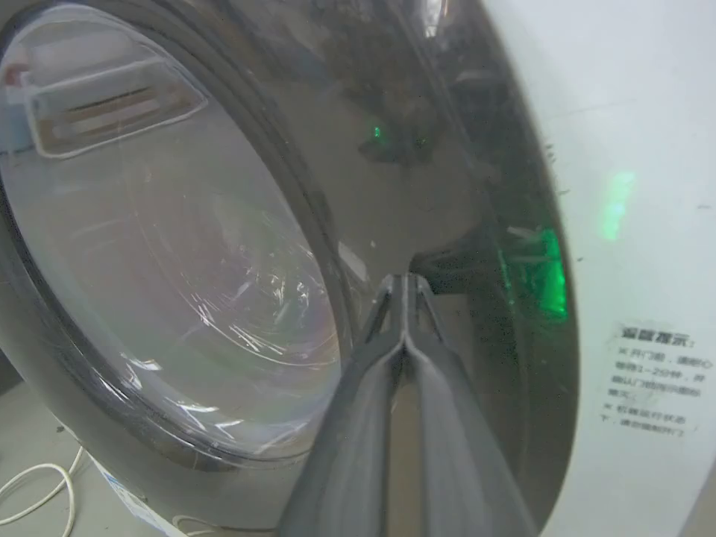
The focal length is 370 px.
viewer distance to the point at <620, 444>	13.2 centimeters
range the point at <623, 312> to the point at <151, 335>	36.1 centimeters
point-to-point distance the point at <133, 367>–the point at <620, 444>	36.8 centimeters
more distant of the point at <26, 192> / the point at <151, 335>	the point at <151, 335>
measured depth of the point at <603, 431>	13.3 centimeters
